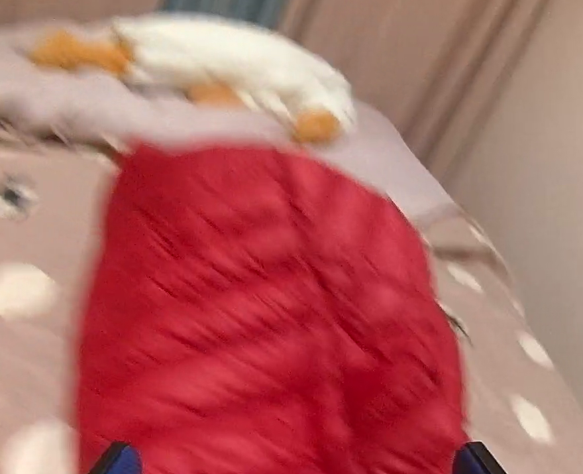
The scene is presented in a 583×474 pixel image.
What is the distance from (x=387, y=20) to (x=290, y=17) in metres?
0.315

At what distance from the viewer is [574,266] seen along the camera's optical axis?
885 mm

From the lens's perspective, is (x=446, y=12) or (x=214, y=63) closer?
(x=214, y=63)

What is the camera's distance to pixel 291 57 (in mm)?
847

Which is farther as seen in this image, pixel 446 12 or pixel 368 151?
pixel 446 12

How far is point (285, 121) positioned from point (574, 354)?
2.812ft

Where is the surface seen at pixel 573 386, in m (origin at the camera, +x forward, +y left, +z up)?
(0.771, -0.688, -0.320)

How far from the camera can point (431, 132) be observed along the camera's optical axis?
1.418 m

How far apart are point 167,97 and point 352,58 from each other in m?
0.772

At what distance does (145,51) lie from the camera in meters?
0.685

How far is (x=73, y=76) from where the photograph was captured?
2.218 feet

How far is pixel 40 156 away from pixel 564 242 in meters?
1.185

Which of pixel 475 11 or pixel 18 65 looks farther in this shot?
pixel 475 11

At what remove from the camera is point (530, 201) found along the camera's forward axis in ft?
3.599

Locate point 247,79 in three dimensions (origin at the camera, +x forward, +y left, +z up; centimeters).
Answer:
(75.2, 8.4, 31.0)

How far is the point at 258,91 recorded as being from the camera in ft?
2.503

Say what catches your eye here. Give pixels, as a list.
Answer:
- folded red puffer jacket (262,355)

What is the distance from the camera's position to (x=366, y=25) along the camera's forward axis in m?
1.212
